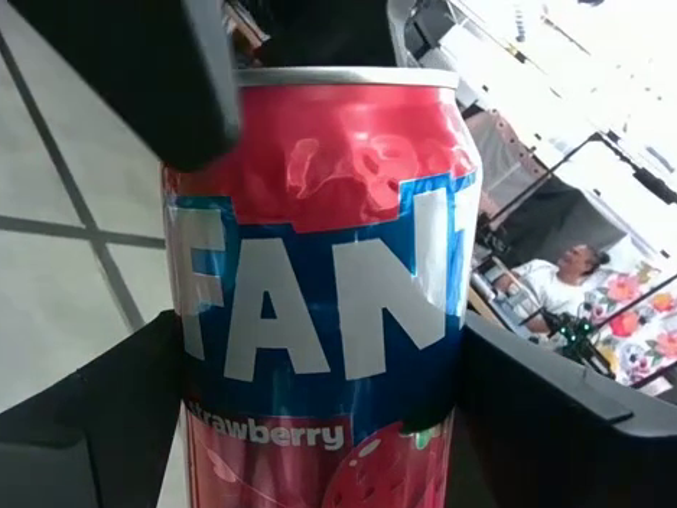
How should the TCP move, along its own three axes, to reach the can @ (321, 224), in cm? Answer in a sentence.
Shift 0.4 cm to the left, 3.4 cm up and 2.4 cm back.
